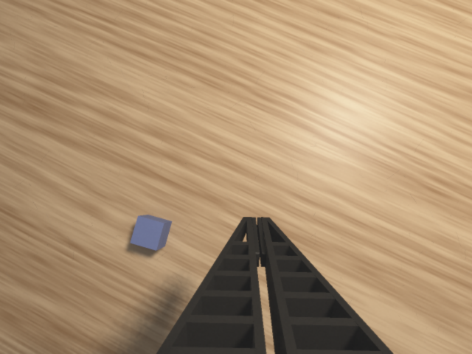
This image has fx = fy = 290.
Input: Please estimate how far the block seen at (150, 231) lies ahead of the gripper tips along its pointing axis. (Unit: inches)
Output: 4.0 in
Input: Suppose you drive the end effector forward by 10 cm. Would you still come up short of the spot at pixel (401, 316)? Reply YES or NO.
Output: NO
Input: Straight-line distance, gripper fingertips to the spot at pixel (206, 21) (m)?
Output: 0.261 m
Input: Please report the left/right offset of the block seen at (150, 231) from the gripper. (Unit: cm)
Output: left by 9.3 cm
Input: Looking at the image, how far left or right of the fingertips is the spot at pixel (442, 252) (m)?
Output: right by 0.191 m
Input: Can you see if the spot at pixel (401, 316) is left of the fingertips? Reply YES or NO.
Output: NO
